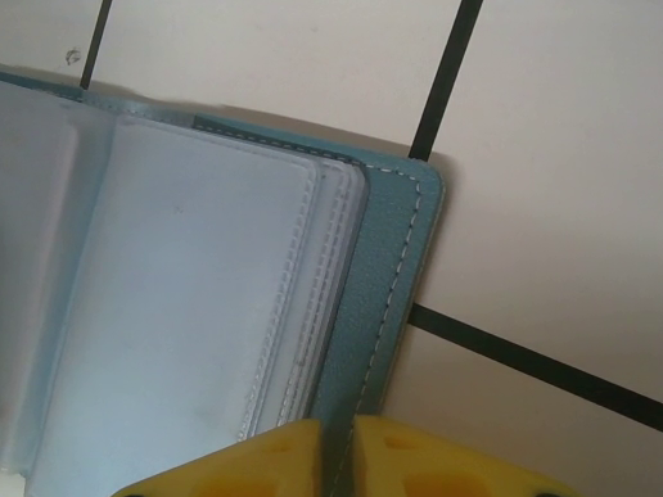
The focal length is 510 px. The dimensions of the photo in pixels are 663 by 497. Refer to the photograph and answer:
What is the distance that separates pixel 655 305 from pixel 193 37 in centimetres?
11.0

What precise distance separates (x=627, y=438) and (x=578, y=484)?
0.010m

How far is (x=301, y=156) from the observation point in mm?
93

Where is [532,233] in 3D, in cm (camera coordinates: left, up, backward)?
(-3.3, 0.3, -8.4)

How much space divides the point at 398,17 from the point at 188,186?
0.175ft

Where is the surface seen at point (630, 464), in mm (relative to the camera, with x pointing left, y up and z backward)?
(-45, -32, -75)

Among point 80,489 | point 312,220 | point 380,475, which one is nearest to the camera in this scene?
point 380,475

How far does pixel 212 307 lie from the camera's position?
0.330 feet

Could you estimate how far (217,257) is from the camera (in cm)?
10.0

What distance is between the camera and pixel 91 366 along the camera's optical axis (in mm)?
115

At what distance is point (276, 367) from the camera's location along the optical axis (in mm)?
93

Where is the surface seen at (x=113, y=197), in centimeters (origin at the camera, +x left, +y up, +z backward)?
(4.9, 1.2, -11.4)

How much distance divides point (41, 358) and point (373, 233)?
0.093m

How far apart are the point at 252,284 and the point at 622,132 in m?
0.067

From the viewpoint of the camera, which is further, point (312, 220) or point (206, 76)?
point (206, 76)

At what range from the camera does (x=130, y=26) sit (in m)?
0.132

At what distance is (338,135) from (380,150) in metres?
0.010

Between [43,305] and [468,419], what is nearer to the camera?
[468,419]

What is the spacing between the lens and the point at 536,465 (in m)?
0.081

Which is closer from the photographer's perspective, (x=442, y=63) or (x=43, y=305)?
(x=442, y=63)

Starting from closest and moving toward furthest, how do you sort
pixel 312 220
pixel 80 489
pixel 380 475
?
1. pixel 380 475
2. pixel 312 220
3. pixel 80 489

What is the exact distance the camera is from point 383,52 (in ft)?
0.322

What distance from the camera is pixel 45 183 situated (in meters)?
0.125
